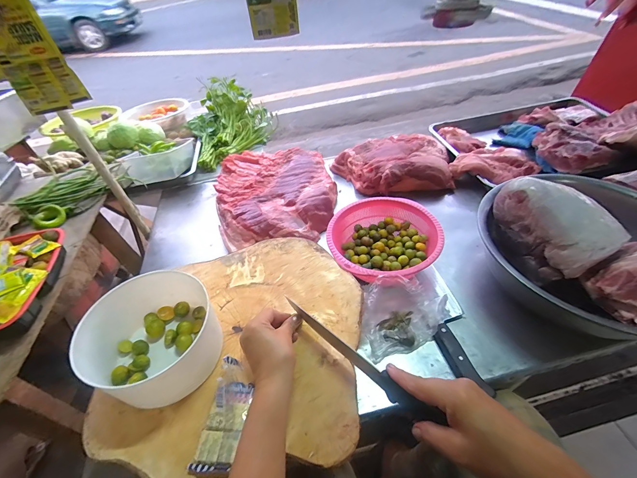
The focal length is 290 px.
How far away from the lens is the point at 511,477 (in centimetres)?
24.0

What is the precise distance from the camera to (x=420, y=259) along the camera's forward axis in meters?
0.616

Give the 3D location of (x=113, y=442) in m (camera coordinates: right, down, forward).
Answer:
(-0.257, 0.255, 0.361)

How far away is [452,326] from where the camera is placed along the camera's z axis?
0.543 m

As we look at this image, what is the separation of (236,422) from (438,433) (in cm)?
24.0

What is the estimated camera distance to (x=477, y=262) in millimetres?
645

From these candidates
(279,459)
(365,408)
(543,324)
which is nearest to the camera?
(279,459)

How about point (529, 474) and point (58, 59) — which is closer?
point (529, 474)

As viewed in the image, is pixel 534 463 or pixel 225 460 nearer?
pixel 534 463

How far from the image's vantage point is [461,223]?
72.7 centimetres

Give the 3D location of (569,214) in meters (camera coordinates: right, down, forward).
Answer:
(0.404, -0.040, 0.463)

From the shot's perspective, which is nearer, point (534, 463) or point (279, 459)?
point (534, 463)

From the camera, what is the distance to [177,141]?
1.004 meters

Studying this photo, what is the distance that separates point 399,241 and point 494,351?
0.922 feet

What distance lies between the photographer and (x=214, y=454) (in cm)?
34.0

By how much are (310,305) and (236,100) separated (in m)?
0.900

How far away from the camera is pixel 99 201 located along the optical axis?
0.653m

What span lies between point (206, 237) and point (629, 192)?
3.164 ft

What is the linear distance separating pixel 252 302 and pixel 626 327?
559mm

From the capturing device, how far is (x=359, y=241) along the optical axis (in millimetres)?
681

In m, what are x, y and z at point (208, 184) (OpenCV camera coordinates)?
(-0.364, -0.182, 0.948)

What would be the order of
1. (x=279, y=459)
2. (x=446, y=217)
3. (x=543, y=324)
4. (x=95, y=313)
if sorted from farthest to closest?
(x=446, y=217)
(x=543, y=324)
(x=95, y=313)
(x=279, y=459)

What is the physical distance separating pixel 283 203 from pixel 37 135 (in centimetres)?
110.1
